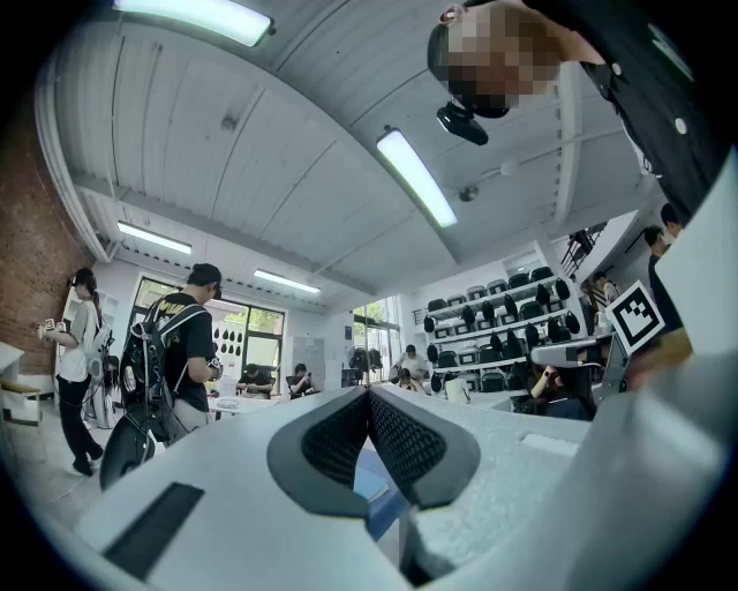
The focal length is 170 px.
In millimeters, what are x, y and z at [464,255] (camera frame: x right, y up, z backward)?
(1838, 767, -3083)

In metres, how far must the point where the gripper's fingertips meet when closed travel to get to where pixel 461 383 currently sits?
2.068

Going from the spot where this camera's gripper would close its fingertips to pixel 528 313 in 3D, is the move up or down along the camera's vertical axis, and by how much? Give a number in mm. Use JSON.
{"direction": "down", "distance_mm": 190}

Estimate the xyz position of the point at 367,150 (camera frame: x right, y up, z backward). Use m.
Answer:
(-0.015, 1.230, -1.230)

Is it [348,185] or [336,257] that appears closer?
[348,185]

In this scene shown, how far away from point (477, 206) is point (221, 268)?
468.4 cm

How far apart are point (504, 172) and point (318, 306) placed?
5259mm

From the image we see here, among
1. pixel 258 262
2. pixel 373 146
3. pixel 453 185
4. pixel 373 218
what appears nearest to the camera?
pixel 373 146

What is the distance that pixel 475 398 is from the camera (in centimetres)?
172.4

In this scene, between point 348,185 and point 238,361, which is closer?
point 348,185

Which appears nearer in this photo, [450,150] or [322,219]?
[450,150]

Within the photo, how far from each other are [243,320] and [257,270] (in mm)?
2198

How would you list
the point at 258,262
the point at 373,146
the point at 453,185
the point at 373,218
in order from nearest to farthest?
the point at 373,146
the point at 453,185
the point at 373,218
the point at 258,262

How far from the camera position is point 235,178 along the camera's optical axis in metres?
1.401

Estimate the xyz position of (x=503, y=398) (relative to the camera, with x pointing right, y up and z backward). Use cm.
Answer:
(146.4, -113.0, -145.4)

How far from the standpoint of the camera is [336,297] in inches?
191.31

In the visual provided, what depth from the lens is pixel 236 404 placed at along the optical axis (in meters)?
1.452

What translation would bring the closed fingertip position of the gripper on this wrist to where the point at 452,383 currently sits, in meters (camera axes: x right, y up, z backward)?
(0.910, -0.921, -1.579)

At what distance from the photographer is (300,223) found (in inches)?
86.40

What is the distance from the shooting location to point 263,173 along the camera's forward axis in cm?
144.2

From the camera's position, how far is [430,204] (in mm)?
1569

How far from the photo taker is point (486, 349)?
2.137m

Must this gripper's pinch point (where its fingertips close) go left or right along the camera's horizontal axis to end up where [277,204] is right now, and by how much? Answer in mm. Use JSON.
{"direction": "left", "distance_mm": 1132}

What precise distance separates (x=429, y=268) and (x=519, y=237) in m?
1.826

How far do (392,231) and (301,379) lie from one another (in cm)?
340.4

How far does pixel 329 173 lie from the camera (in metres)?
1.569

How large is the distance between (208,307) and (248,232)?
255.2cm
